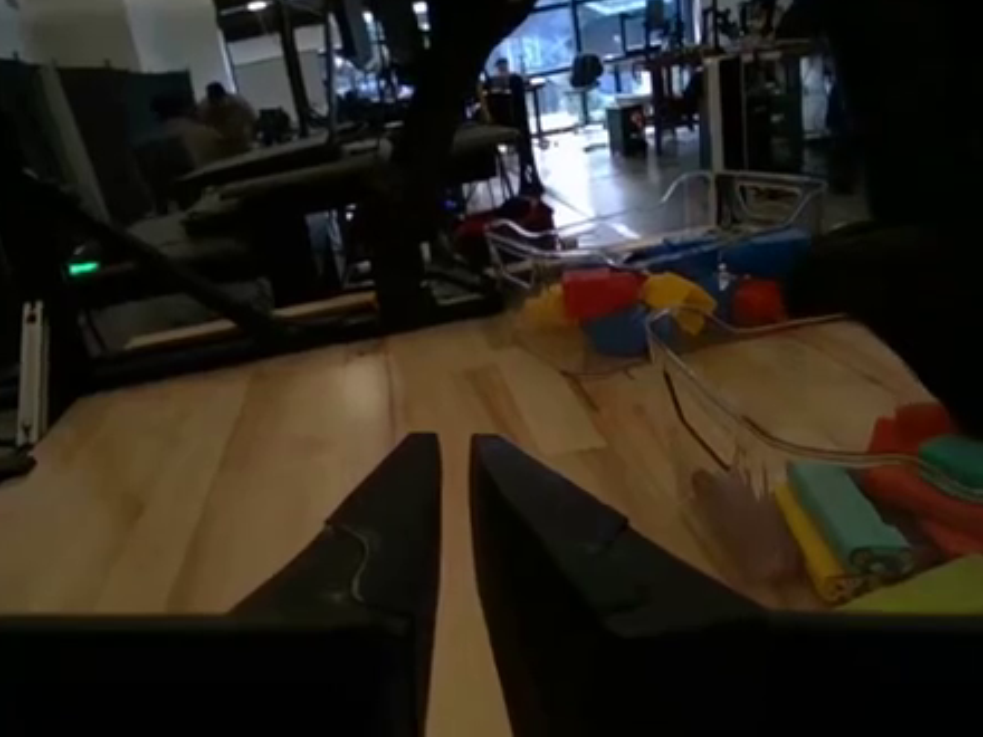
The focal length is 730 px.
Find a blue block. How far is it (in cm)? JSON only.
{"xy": [617, 331], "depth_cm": 59.4}
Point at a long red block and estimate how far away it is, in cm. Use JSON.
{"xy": [896, 487], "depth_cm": 32.7}
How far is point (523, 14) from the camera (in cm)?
53.1
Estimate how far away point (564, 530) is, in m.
0.07
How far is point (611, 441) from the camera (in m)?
0.47
